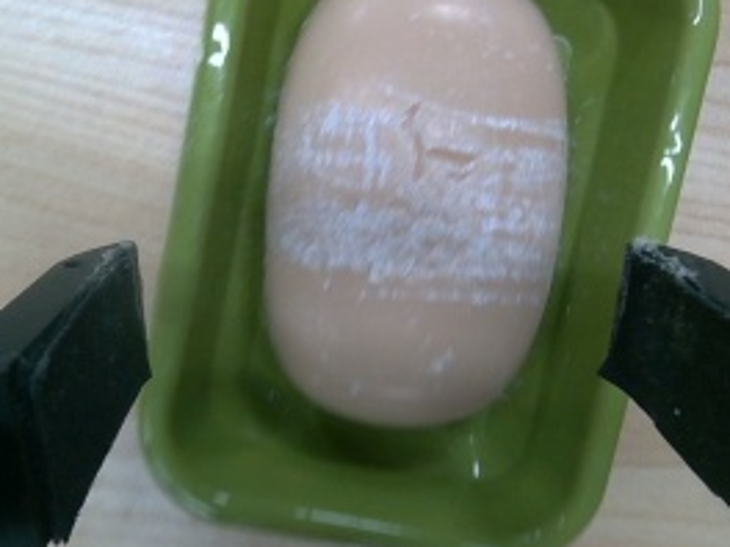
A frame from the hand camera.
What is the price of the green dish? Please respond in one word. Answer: Unknown.
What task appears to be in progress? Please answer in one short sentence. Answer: The gripper appears to be positioned to grasp the bar of soap or its dish.
Distance, the green soap dish located at <236, 393> to the spot at pixel <479, 313>? Report lengths in cm. Roughly is fine. Spell it out. Answer: six centimetres
For the spot at pixel <479, 313> and the spot at pixel <452, 490>, whose distance to the camera is larger? Answer: the spot at pixel <452, 490>
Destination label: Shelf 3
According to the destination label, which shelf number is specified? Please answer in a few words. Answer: Shelf 3.
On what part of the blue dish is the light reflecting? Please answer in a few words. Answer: The dish is green; its rim.
